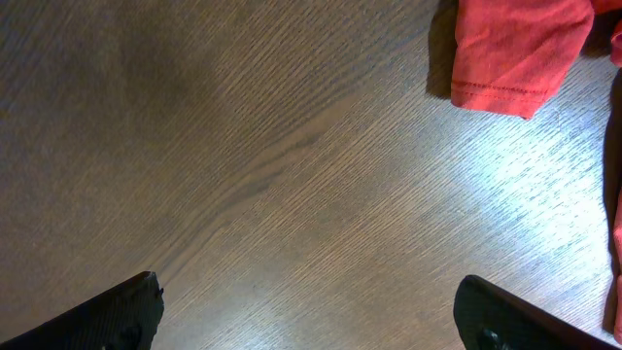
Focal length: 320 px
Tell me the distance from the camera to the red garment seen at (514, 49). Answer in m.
Its depth is about 0.179 metres.

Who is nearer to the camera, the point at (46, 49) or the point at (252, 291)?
The nearer one is the point at (46, 49).

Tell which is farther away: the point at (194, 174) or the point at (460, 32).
My answer is the point at (194, 174).

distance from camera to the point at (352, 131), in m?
The camera is 0.221 metres from the point at (352, 131).

